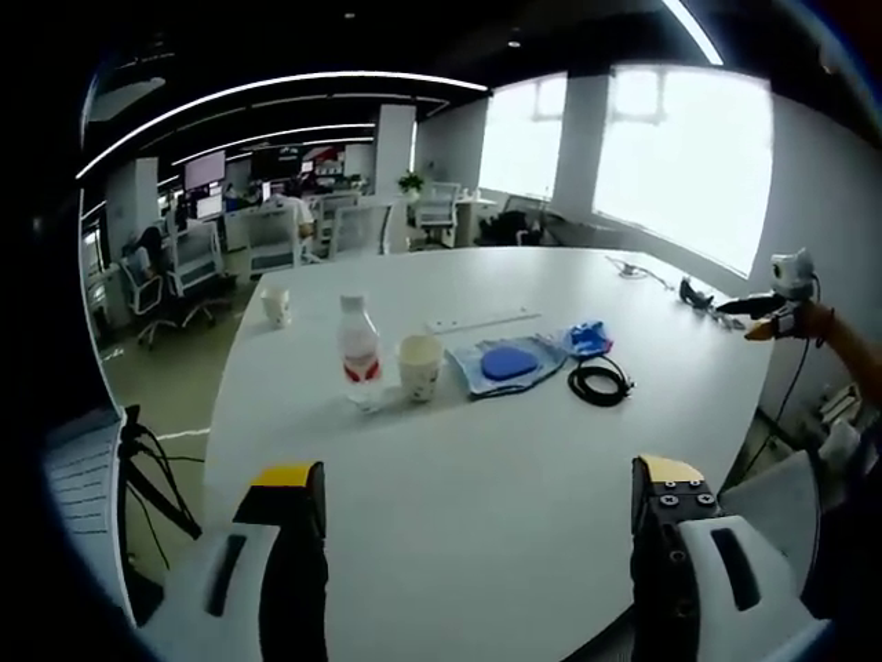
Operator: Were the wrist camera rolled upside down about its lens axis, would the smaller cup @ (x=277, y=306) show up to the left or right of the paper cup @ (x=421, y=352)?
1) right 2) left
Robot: 1)
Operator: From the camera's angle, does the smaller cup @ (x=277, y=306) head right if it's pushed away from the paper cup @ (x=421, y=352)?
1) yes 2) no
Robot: 2)
